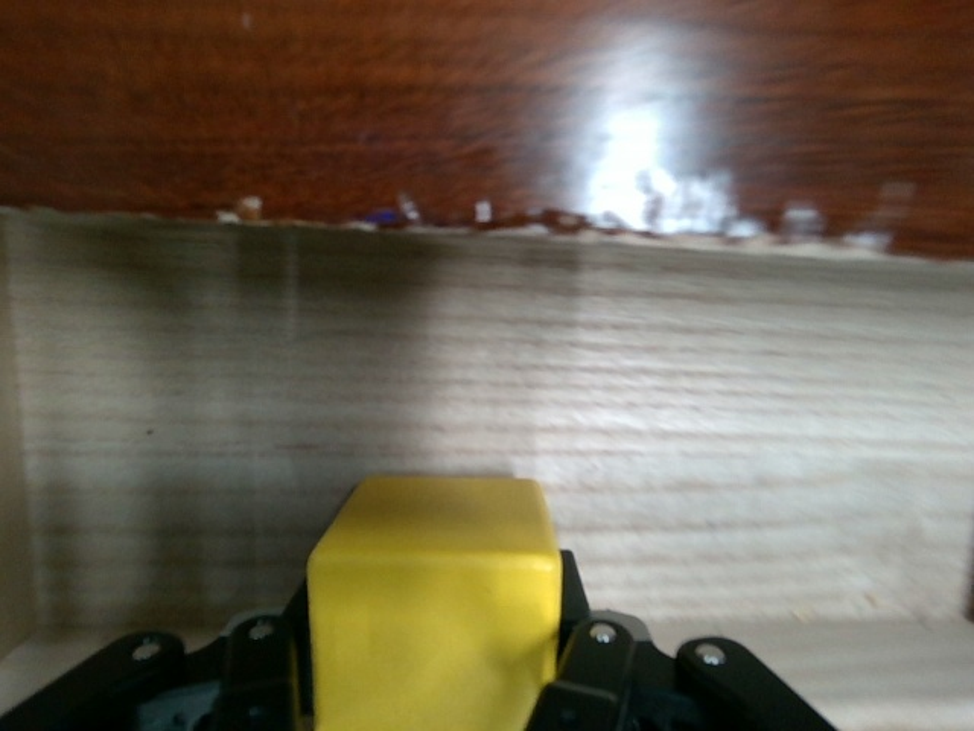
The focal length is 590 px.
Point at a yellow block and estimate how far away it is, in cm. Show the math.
Pixel: (434, 571)
Endpoints: (311, 603), (559, 603)
Apparent size = 559 − 311 = 248 px
Actual size ≈ 5.0 cm
Distance from the camera = focal length × actual size / apparent size = 590 × 5.0 / 248 = 11.9 cm
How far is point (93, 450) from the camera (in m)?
0.17
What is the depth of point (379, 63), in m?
0.08
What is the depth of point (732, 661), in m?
0.10
